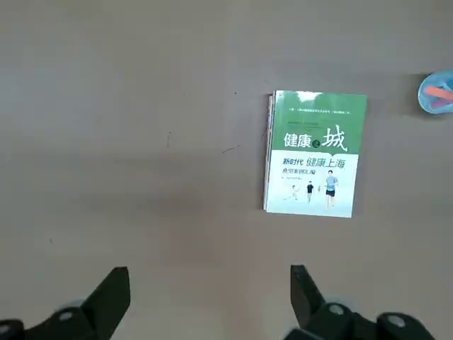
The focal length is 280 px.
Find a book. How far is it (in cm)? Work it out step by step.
Pixel: (313, 127)
Opposite edges: (310, 215), (318, 92)
Apparent size = √((318 − 310)² + (215 − 92)²) = 123 px
True size ≈ 24.1 cm
Distance = focal length × true size / apparent size = 280 × 24.1 / 123 = 54.9 cm
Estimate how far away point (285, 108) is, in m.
0.519
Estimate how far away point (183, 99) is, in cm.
55.7
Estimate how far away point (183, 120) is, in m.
0.564
